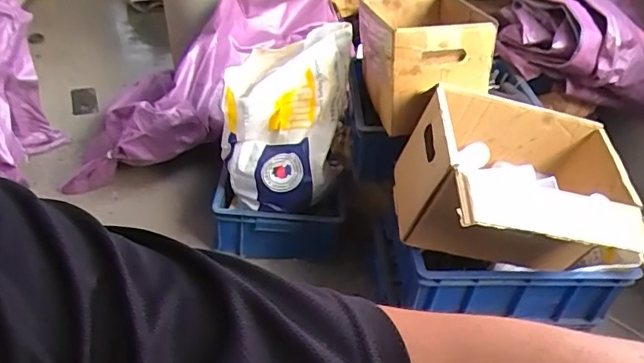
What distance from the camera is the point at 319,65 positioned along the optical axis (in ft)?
3.454

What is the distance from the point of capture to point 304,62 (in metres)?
1.013

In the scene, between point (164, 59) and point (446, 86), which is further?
point (164, 59)

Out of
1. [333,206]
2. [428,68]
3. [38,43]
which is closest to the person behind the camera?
[428,68]

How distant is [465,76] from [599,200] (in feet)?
1.003

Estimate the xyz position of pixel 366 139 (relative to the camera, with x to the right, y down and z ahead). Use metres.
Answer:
(0.088, -0.083, 1.042)

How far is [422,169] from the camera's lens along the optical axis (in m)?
0.863

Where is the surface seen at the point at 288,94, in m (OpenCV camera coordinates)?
(-0.064, -0.169, 1.020)

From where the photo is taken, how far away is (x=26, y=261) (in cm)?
18.9

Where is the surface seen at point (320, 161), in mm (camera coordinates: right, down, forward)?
(-4, -43, 1115)

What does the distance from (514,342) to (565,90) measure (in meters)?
1.130

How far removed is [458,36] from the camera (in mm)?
912

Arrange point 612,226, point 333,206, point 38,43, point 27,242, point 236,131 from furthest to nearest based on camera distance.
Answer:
1. point 38,43
2. point 333,206
3. point 236,131
4. point 612,226
5. point 27,242

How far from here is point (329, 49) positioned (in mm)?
1048

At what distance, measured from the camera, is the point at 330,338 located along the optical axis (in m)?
0.209

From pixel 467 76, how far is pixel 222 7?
2.538 ft

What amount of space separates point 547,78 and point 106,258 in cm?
118.7

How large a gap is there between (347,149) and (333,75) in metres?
0.191

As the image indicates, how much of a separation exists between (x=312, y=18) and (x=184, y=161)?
0.524m

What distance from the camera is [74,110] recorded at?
162.3cm

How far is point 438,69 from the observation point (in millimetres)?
928

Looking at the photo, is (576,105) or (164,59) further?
(164,59)

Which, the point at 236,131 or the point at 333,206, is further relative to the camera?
the point at 333,206
